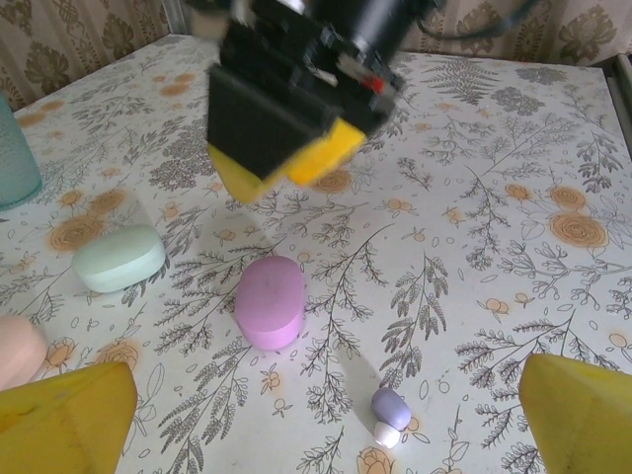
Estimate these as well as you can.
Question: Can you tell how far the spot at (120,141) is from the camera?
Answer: About 16.8 inches

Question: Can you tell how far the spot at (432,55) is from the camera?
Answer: About 22.2 inches

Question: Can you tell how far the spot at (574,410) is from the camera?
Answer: About 2.9 inches

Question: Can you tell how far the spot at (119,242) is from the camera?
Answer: About 10.5 inches

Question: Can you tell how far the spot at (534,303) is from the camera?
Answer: About 9.7 inches

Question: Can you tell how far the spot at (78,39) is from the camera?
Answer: About 22.6 inches

